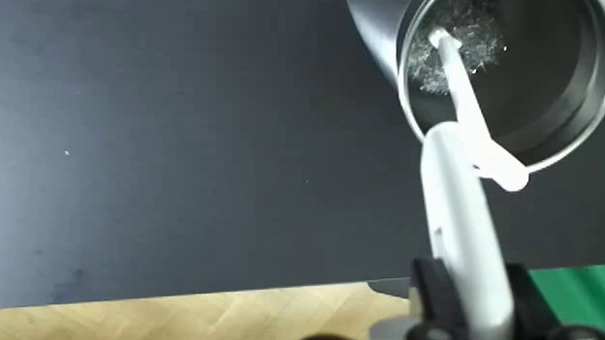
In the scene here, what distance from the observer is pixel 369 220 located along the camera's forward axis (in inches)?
21.61

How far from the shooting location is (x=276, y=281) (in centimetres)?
56.9

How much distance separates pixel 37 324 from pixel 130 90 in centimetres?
110.9

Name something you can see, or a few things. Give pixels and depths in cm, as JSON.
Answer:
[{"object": "bottle brush", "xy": [459, 198], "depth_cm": 16.4}]

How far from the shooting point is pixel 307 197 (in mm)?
540

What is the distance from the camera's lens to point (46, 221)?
54.7 cm

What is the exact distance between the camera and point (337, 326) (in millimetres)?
1481

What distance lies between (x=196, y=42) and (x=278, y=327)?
1.07 m

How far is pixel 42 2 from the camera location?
19.10 inches

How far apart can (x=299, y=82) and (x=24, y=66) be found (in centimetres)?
18.6

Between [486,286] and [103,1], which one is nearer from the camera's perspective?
[486,286]

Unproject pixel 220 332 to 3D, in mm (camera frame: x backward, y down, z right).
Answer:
(-1481, 343, -171)

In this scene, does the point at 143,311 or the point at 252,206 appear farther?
the point at 143,311

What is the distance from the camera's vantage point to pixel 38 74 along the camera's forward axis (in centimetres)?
50.4

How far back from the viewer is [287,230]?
21.71 inches

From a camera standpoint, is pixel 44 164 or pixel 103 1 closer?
pixel 103 1

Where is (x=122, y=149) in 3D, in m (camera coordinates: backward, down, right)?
(-0.525, -0.014, -0.129)

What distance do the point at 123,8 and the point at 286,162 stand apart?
15.2 centimetres
